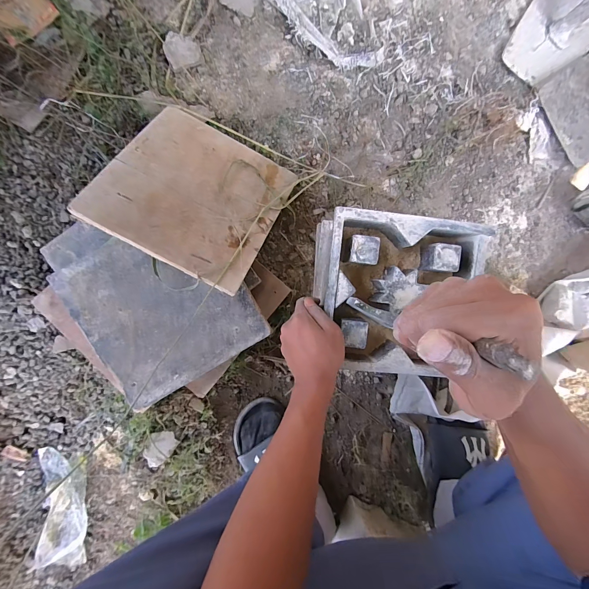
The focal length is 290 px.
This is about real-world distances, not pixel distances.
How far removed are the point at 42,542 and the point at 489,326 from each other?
31.82 inches

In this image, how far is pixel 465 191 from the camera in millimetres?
547

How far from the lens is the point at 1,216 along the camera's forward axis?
480mm

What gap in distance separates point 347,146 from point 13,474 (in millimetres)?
850

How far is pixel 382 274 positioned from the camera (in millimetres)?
460

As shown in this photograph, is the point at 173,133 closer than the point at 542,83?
Yes

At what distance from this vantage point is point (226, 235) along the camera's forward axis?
434 millimetres

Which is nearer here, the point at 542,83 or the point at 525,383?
the point at 525,383

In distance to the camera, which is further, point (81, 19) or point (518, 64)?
point (518, 64)

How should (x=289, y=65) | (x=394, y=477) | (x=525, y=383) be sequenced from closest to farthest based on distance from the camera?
(x=525, y=383) → (x=289, y=65) → (x=394, y=477)

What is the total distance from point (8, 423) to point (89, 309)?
0.286 meters

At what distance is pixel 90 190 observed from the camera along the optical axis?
0.387 m

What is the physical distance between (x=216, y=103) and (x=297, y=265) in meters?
0.317

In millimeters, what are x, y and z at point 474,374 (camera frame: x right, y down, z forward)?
(95, 42, 154)

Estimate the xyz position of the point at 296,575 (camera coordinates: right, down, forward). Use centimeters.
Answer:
(0.2, 24.1, 25.0)

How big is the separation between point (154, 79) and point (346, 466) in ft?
2.530

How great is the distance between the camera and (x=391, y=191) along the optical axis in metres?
0.537

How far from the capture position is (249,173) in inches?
19.11

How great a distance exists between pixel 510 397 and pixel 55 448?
2.286 feet

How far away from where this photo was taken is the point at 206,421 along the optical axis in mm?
537

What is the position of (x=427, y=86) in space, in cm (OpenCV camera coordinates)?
(24.0, -37.5, 52.5)

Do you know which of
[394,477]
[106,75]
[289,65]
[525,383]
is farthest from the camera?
[394,477]

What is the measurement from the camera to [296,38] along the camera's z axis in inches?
19.86
